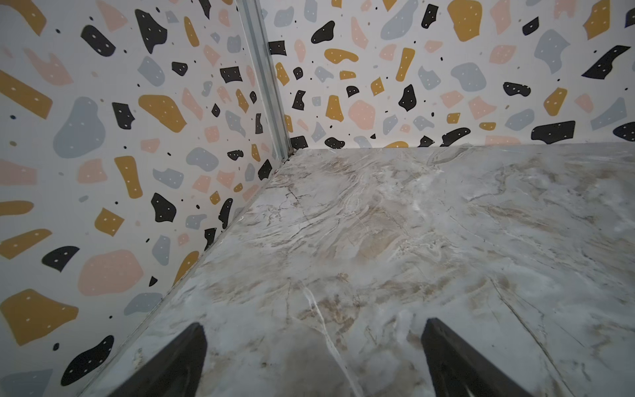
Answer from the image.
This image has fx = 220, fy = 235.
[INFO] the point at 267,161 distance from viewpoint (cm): 54.0
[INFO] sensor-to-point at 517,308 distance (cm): 18.8
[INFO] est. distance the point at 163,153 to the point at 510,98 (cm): 56.9
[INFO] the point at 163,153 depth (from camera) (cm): 31.7
